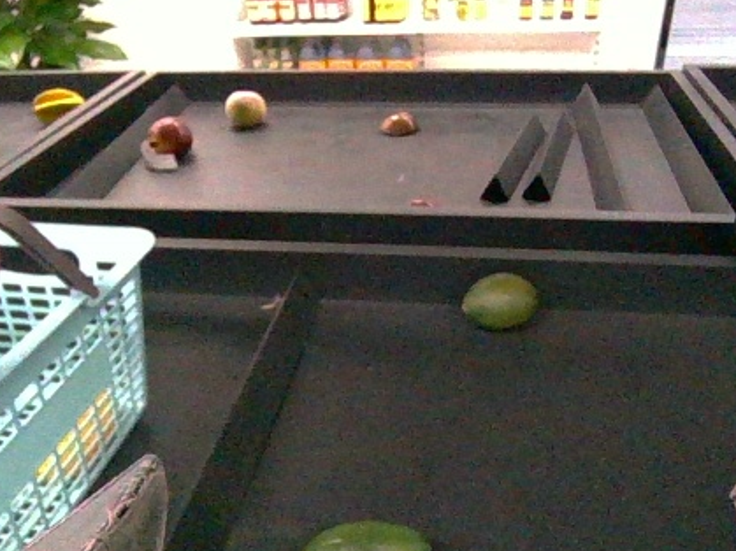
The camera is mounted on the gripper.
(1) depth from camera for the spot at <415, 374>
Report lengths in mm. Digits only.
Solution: 764
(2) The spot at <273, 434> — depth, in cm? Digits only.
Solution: 69.4
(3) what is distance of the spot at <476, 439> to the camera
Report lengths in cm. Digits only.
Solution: 67.0
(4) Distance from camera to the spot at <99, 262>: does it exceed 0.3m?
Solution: Yes.
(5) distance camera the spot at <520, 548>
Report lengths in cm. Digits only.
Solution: 55.0
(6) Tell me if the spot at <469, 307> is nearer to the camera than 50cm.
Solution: No.
